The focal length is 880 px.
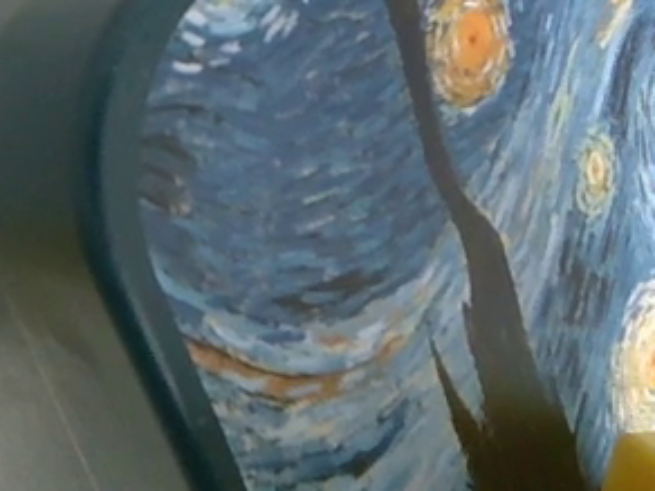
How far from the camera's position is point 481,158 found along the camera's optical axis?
0.265ft

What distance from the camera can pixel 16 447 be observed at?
0.274 feet

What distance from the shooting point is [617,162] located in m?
0.102

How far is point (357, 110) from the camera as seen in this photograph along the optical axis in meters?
0.068

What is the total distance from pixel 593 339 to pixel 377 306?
38mm

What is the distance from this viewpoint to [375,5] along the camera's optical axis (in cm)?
6.8

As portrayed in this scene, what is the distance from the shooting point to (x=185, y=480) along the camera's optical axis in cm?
6.0

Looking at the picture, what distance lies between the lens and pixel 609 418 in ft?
0.346

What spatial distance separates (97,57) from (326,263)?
2.4 cm

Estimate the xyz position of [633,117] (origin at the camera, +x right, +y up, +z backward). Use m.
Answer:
(0.033, 0.014, -0.104)

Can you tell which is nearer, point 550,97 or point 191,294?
point 191,294

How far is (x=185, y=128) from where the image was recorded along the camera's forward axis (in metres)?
0.055

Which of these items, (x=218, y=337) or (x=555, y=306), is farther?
(x=555, y=306)

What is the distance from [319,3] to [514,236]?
1.31 inches

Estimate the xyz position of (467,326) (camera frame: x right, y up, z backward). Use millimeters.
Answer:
(12, -7, -82)

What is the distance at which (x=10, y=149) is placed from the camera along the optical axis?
5.5 centimetres

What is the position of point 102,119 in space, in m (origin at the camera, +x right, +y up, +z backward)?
(-0.013, 0.007, -0.051)

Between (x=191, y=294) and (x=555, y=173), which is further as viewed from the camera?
(x=555, y=173)
